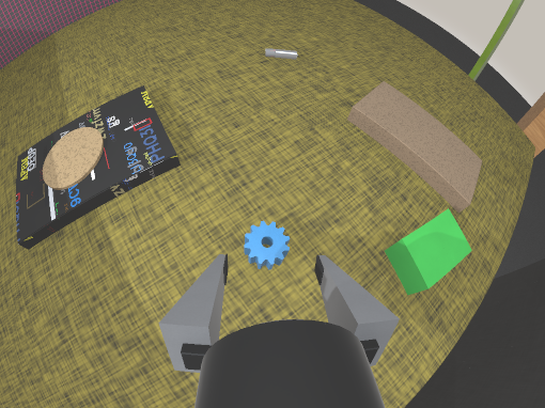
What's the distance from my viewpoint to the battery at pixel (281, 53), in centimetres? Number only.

36.9

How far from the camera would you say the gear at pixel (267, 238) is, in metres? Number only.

0.222

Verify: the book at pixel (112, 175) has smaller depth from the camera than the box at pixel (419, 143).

yes

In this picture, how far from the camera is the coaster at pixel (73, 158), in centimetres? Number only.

23.4

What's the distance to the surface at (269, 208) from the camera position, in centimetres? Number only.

25.2

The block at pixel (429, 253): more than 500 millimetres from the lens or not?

no

